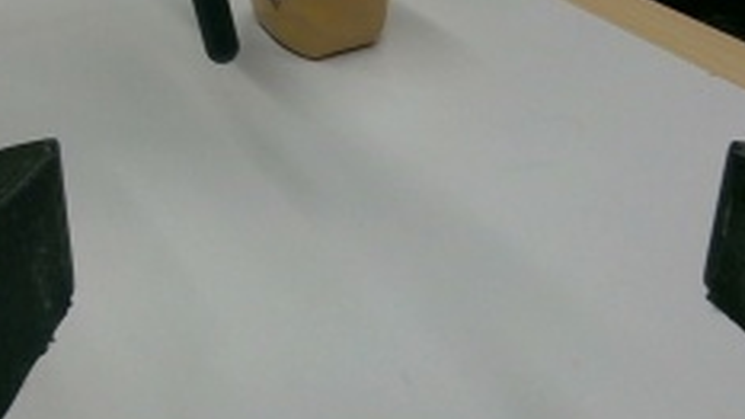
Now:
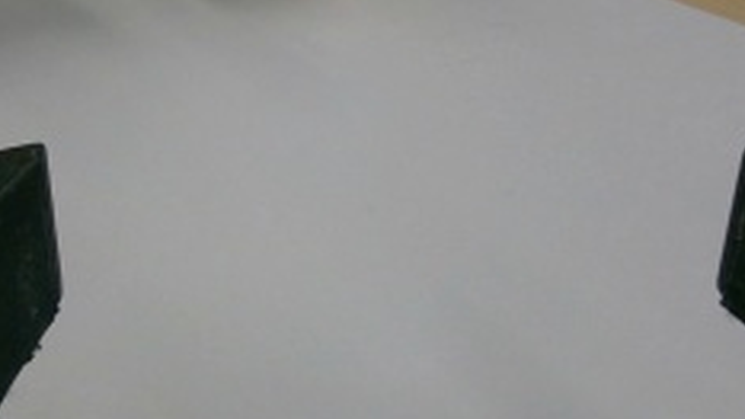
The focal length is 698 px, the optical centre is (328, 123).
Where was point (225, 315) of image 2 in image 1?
out of view
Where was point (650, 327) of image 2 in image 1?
out of view
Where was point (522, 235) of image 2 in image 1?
out of view
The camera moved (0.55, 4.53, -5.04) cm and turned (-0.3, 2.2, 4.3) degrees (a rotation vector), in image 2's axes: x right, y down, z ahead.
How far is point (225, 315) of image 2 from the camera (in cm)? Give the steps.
In image 1: out of view, so can't triangulate
Estimated depth ≈ 23.5 cm
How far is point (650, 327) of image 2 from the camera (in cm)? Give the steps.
In image 1: out of view, so can't triangulate
Estimated depth ≈ 23.2 cm
